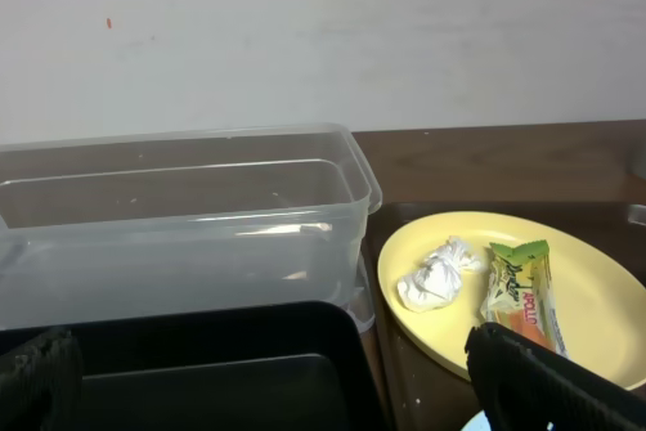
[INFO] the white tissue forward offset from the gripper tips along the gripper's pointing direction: 0.181 meters.
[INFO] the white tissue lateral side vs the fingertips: Right.
